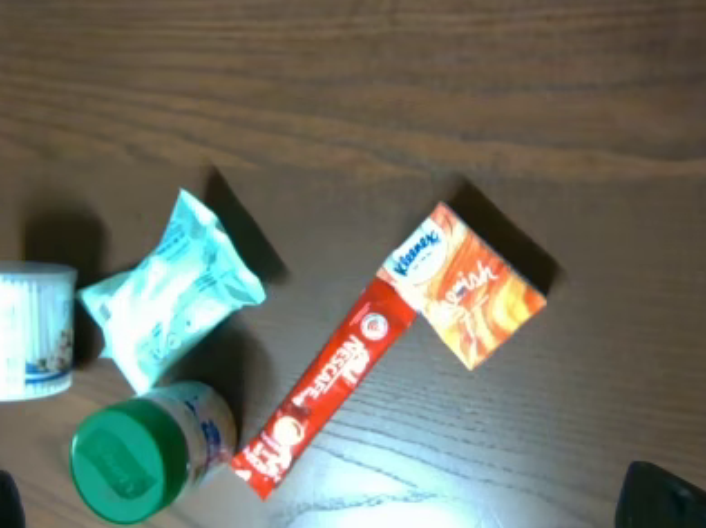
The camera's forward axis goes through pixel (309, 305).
from the fingertips to the pale green wipes pouch, what's the x, y, z offset in m? axes are x forward, y left, z up.
=> (0.271, 0.095, 0.034)
Compute the position of the green-lidded bottle relative to the camera in m. Axis convention: x forward, y left, z up.
=> (0.310, 0.083, -0.074)
